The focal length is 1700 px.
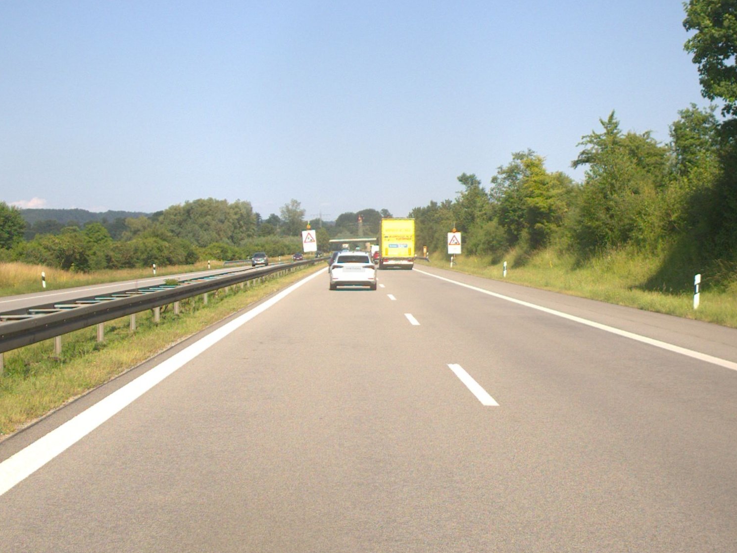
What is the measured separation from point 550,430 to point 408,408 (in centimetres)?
226

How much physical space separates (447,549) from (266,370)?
12.3 m

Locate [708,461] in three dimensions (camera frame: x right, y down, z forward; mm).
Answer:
(2442, 1320, 12202)

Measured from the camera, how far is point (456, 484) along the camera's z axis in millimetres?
10928

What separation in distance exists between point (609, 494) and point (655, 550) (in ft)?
6.30

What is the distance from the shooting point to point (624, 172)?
3109 inches

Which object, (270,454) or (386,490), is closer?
(386,490)

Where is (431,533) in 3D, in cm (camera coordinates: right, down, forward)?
(33, 135, 898)

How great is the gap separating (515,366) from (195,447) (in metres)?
9.40

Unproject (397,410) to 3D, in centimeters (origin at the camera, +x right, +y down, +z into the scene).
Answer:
(27, 124, 1573)

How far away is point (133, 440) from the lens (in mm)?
13106

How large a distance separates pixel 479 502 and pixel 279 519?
132 cm

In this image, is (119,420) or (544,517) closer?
(544,517)

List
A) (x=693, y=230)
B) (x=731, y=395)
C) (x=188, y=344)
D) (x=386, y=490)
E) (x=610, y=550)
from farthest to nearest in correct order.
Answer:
(x=693, y=230) > (x=188, y=344) > (x=731, y=395) > (x=386, y=490) > (x=610, y=550)

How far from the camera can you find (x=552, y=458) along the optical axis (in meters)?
12.3

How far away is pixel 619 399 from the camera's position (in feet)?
56.2

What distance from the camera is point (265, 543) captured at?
28.7 feet

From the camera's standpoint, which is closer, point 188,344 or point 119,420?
point 119,420

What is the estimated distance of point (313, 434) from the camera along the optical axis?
543 inches

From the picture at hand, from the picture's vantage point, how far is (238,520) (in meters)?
9.42

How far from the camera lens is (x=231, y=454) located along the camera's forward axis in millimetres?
12409

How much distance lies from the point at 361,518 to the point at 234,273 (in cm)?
4199

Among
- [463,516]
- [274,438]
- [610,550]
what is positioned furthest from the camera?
[274,438]
